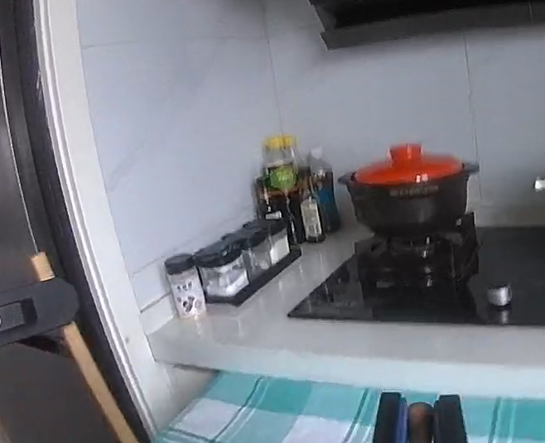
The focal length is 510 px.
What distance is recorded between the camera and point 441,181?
2.610 ft

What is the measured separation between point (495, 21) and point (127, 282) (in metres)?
0.838

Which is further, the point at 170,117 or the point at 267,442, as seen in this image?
the point at 170,117

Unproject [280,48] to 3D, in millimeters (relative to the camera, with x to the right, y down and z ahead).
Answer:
(2, -432, 1235)

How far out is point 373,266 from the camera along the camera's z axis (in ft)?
2.878

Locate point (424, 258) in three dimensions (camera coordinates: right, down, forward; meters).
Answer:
(0.259, 0.063, 0.841)

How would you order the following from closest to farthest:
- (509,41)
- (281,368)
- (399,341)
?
(399,341), (281,368), (509,41)

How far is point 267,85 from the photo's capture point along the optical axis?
1239mm

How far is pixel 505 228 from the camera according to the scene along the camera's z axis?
0.986 meters

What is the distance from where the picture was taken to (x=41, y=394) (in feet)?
3.784

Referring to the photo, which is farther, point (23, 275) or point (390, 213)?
point (23, 275)

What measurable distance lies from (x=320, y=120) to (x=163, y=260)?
0.532 metres

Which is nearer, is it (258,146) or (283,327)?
(283,327)

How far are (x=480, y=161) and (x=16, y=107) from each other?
953 millimetres

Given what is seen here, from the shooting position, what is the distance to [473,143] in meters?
1.049

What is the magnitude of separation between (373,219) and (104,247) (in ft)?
1.518

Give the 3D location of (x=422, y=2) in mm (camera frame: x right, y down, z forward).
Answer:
(278, -451, 936)

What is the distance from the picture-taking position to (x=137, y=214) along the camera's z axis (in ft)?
2.927

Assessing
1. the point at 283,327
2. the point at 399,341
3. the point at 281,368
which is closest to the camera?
the point at 399,341

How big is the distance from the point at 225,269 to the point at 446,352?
450 mm

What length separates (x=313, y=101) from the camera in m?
1.226

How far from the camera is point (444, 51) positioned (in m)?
1.028

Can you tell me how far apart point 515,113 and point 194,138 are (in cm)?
67.3
